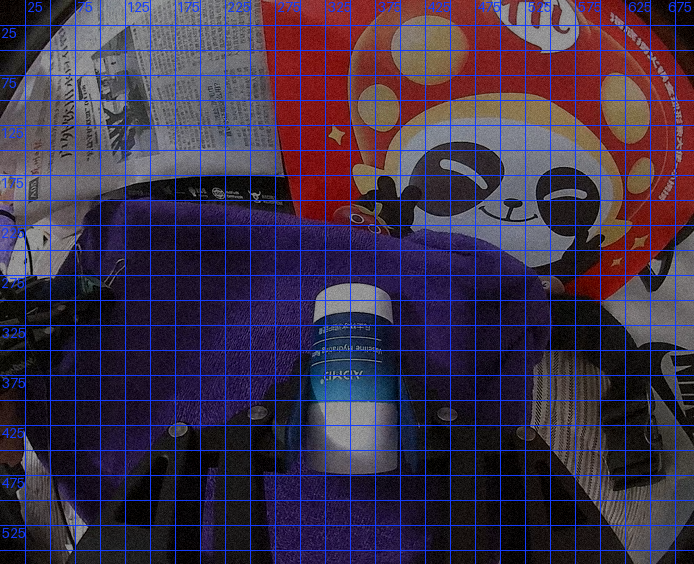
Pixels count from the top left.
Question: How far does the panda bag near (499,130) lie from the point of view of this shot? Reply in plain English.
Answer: From the viewpoint of this photo, the panda bag near (499,130) is 0.074m away.

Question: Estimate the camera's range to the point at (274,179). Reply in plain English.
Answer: The camera sees the point at (274,179) at a depth of 0.139m.

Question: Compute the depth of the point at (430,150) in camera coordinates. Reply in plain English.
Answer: The z-distance from the camera to the point at (430,150) is 0.093m.

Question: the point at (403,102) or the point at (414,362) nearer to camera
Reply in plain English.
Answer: Of the point at (403,102) and the point at (414,362), the shallower in depth is the point at (403,102).

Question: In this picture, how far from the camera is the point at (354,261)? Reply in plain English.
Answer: The camera is separated from the point at (354,261) by 0.130m.

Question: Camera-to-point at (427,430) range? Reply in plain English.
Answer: The point at (427,430) has a depth from the camera of 0.068m.

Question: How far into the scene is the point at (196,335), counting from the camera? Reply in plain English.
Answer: The point at (196,335) sits 0.134m from the camera.

